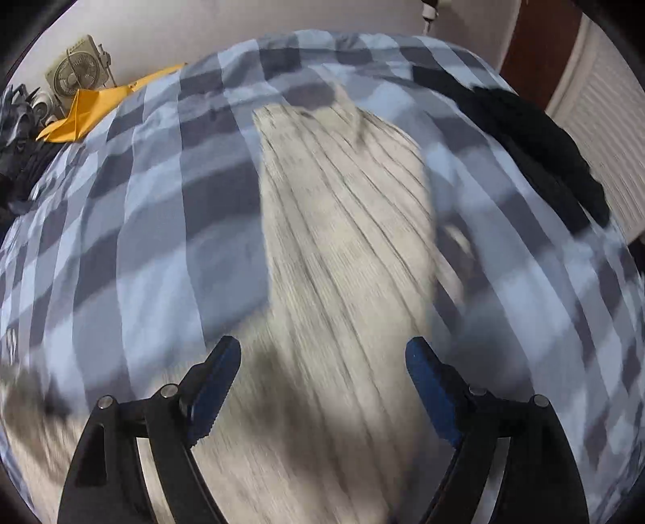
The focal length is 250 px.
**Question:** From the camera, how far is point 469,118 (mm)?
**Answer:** Approx. 236 mm

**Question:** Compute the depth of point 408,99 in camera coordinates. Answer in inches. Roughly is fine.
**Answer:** Approx. 8 in

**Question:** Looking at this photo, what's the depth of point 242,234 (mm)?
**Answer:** Approx. 167 mm

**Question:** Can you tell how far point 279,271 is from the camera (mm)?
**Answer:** Approx. 135 mm

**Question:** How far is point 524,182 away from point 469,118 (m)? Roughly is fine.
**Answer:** Approx. 0.12 m

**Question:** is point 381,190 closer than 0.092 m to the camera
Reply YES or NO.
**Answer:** NO

